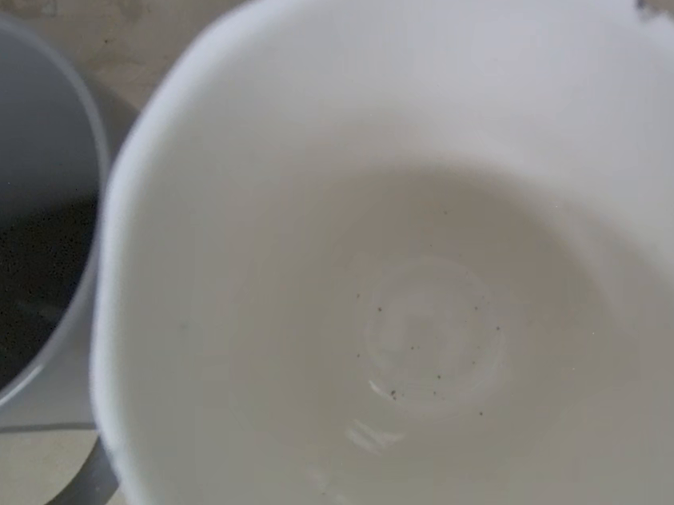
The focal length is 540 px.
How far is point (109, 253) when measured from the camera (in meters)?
0.07

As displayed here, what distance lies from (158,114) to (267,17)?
0.01 metres

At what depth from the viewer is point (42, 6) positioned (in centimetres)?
28.1

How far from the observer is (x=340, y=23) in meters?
0.07

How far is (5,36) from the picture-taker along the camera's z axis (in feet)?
0.40

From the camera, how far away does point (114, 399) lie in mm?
63

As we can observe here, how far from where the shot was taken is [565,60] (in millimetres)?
63

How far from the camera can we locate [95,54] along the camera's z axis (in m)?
0.27

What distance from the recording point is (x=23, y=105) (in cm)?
14.0

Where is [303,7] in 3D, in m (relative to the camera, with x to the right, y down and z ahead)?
(-0.003, -0.024, 0.063)

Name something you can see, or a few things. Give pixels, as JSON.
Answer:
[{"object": "white mug", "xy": [446, 325]}]

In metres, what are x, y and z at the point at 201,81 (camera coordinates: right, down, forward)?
(-0.014, -0.017, 0.065)
